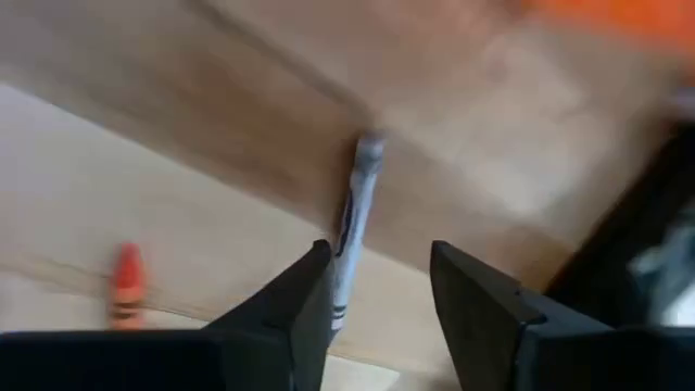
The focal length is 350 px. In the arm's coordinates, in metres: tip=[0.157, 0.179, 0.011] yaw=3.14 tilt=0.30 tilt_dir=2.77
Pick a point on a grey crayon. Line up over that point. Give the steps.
Grey crayon: pixel (350, 244)
Where the gripper would land: (364, 214)
Offset right in the image ≈ -0.006 m
Offset up in the image ≈ -0.013 m
Image right, in the arm's axes = (cos(yaw), sin(yaw)) = (cos(3.14), sin(3.14)) = (-1.000, 0.002)
Image up, in the arm's axes = (-sin(yaw), cos(yaw)) = (-0.002, -1.000)
Move = offset right × image right + offset up × image up = -0.006 × (-1.000, 0.002) + (-0.013) × (-0.002, -1.000) = (0.006, 0.013) m
Target = tip + move = (0.157, 0.179) + (0.006, 0.013) = (0.163, 0.192) m
Distance to move = √(0.006² + 0.013²) = 0.014 m
Lined up before the move (within 0.02 m)? 0.014 < 0.02, so yes
